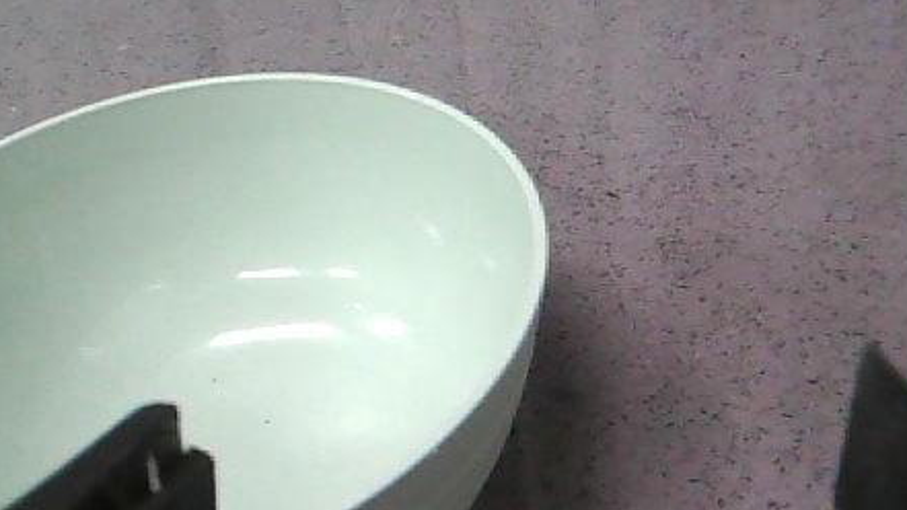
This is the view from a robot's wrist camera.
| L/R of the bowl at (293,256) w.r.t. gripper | left |
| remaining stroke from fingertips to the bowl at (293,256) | 23.6 cm |
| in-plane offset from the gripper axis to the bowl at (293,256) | left 7.9 cm / down 8.0 cm |
